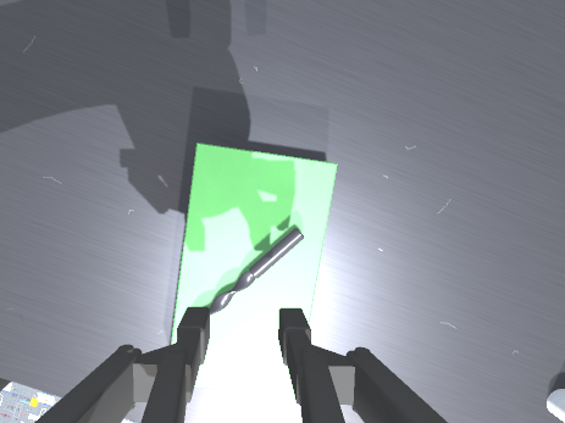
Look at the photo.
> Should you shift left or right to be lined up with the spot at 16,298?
left
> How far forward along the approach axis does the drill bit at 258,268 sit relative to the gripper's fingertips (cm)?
approx. 6.3 centimeters
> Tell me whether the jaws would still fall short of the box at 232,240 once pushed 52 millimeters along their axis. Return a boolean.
true
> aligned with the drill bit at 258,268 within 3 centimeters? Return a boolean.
true
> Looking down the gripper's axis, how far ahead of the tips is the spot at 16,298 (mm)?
approx. 91 millimeters
